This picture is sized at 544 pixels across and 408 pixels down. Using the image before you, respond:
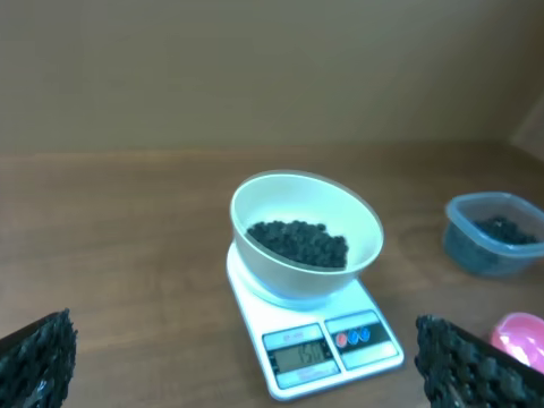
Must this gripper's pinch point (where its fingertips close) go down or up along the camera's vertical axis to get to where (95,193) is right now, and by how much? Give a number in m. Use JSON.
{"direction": "up", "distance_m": 0.050}

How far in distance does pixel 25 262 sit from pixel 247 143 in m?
0.434

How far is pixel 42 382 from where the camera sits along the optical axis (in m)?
0.080

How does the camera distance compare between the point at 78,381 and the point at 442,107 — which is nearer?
the point at 78,381

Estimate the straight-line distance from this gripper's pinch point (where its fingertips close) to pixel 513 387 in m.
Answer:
0.056

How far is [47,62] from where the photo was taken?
50.8 cm

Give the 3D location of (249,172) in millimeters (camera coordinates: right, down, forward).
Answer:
(-39, -54, 637)

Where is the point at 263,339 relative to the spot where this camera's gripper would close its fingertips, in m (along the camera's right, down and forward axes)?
(-0.003, 0.100, 0.267)

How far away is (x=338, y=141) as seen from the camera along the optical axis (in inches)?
31.35

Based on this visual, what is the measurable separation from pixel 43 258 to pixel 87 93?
0.910ft

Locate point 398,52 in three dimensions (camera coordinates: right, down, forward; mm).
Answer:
(239, -288, 709)

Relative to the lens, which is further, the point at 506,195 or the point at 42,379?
the point at 506,195

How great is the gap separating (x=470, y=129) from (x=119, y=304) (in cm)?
89.2

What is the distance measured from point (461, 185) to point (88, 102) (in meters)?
0.707

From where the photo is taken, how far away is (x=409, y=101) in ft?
2.607

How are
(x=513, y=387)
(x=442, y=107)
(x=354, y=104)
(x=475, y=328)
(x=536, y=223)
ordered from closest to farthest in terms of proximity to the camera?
(x=513, y=387), (x=475, y=328), (x=536, y=223), (x=354, y=104), (x=442, y=107)

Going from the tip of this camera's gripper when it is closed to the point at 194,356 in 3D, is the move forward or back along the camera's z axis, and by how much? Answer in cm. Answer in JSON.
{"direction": "forward", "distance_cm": 26.1}

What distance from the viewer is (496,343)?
425mm

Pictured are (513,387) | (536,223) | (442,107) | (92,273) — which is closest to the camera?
(513,387)

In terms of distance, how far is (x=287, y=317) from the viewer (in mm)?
387

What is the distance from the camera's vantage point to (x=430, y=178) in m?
0.752

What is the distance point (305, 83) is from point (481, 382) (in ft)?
2.156

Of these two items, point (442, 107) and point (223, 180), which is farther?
point (442, 107)

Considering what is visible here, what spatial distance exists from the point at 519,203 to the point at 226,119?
50.3 cm

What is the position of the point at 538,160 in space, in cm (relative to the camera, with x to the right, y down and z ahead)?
(66.0, -10.8, 93.6)

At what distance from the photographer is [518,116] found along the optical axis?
94.8 cm

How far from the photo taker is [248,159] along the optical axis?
0.671 metres
